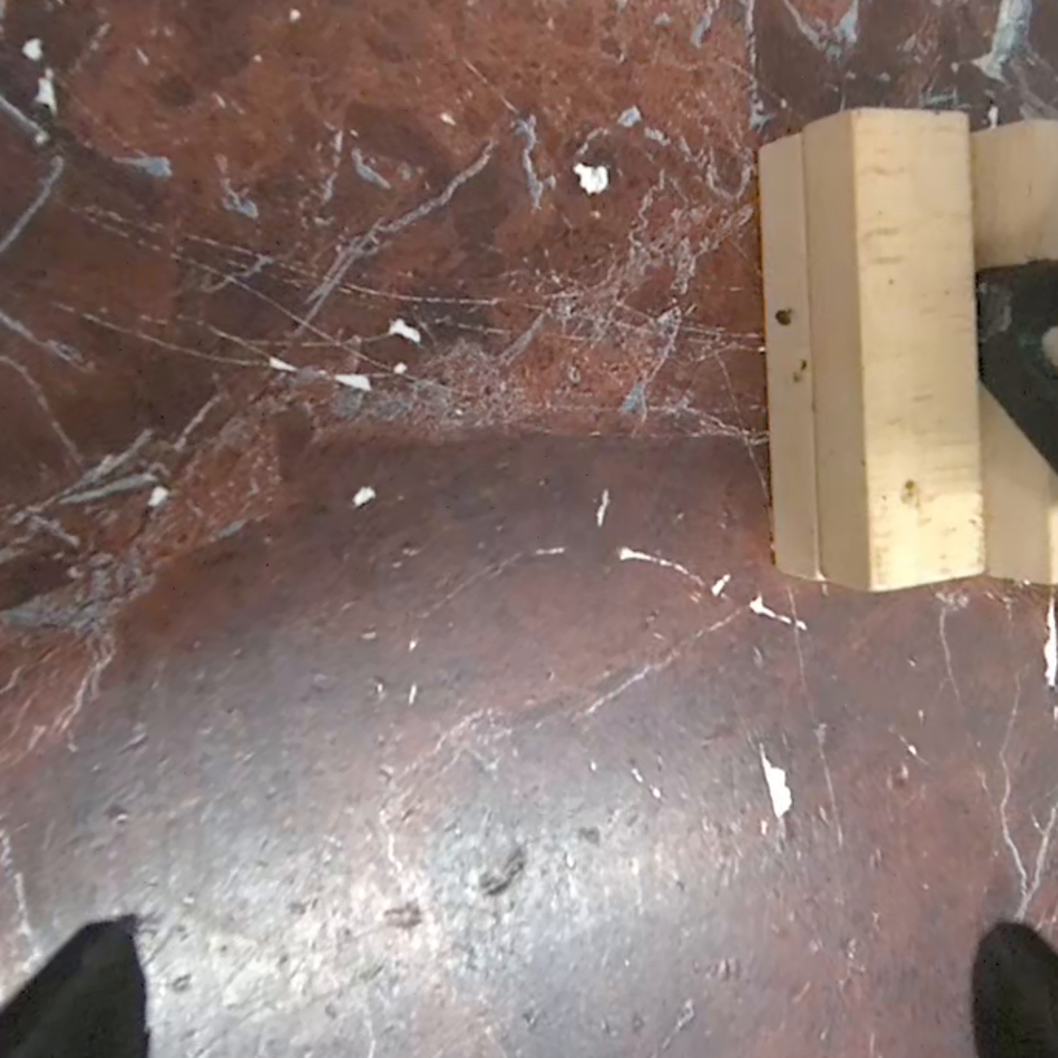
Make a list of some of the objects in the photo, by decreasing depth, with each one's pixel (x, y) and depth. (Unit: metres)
- wooden block: [786, 325]; 0.190 m
- wooden block: [890, 241]; 0.173 m

